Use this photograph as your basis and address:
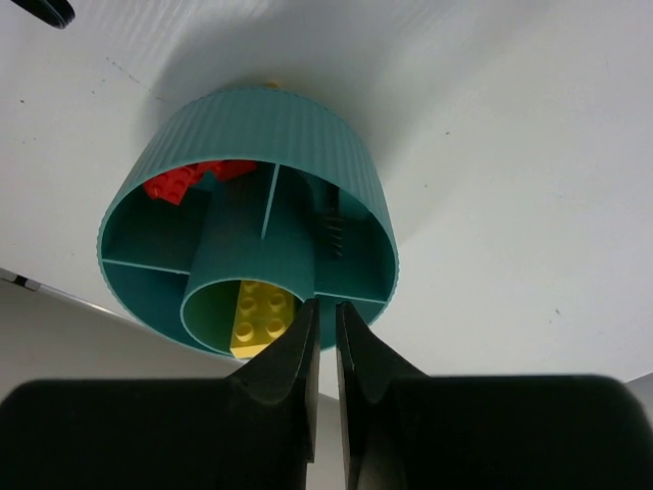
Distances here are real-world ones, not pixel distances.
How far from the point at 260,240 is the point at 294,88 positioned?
0.10m

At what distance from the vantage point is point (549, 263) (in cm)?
34.6

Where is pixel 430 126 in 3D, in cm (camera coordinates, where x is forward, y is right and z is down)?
(25.0, 6.0, -7.7)

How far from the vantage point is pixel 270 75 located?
0.22 metres

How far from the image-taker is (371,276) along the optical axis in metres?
0.23

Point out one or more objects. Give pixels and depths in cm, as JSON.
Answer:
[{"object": "yellow lego", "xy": [262, 315], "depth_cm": 20.4}]

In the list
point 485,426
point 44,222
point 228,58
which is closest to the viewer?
point 485,426

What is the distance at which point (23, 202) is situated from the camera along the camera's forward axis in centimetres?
27.7

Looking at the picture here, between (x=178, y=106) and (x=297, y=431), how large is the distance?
0.694 ft

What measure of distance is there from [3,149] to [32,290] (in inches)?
7.26

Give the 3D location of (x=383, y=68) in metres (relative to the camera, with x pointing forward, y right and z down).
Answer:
(0.224, 0.028, -0.102)

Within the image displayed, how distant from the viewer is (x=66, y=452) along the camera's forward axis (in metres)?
0.03

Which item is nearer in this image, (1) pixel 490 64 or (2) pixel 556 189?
(1) pixel 490 64

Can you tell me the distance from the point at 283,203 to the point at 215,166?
0.126 ft

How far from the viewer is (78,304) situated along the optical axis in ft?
1.36

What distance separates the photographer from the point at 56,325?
39.4 cm

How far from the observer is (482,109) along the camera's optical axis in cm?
24.4

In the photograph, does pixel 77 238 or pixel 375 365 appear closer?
pixel 375 365
